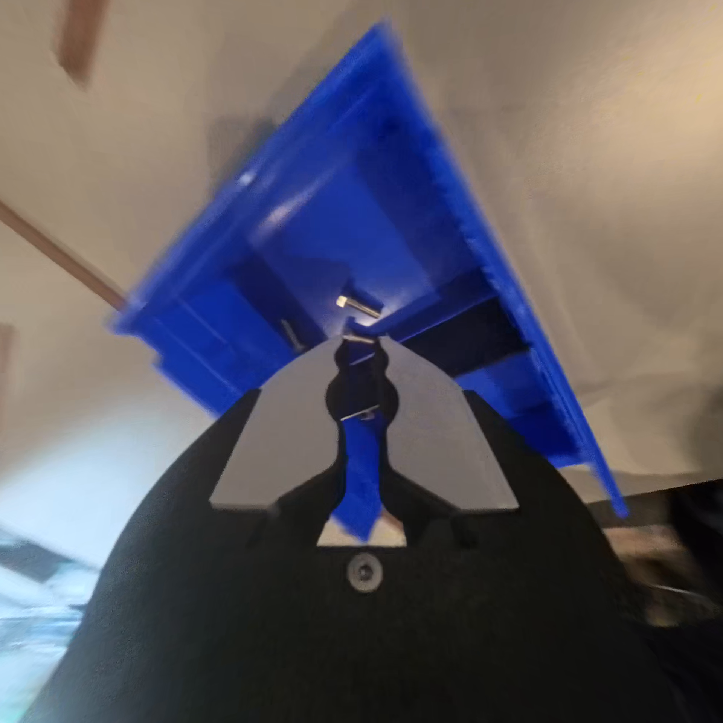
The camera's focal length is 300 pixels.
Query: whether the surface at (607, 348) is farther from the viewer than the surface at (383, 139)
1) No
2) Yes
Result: 2
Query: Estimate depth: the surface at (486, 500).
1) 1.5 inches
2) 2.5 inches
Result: 2
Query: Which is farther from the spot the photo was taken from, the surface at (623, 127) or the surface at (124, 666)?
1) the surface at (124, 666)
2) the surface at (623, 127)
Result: 2
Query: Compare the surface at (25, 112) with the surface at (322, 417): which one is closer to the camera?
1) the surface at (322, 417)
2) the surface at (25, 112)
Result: 1
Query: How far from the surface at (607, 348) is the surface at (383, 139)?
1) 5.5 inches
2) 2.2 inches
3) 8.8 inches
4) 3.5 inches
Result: 3
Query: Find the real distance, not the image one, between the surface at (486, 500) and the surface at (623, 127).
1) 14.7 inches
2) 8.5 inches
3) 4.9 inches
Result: 2
